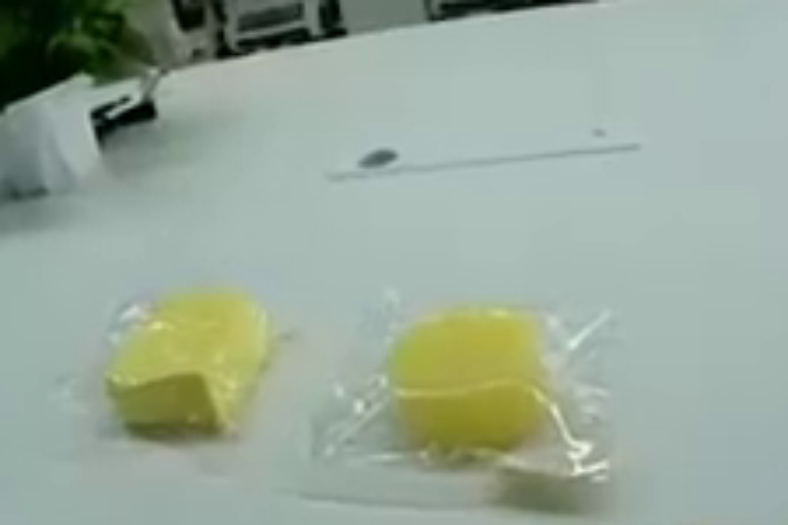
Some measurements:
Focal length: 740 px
Is the yellow block located at <183, 369> more than 4.9 cm in width? (yes/no) Yes
State which way the yellow block located at <183, 369> must move sideways for it to be horizontally centred in the photo. Right
